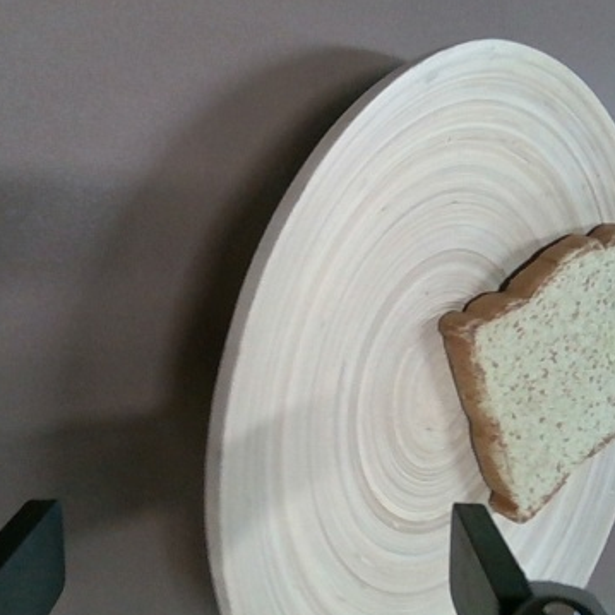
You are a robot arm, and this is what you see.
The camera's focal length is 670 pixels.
Viewed through the wrist-mounted camera, the bread near [561, 357] is displaced vertically from the gripper's boresight by 1.5 centimetres up.
In the left-right direction, the bread near [561, 357] is displaced from the claw by 14.1 centimetres to the right.
To be level with the plate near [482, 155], the gripper must still advance 13.9 centimetres.
Looking through the wrist camera, the vertical separation between the gripper's forward line and the plate is 11.1 centimetres up.
In the photo, the plate is found to the right of the gripper.
Along the tool axis, the bread near [561, 357] sits beyond the tool tip by 16.9 centimetres.
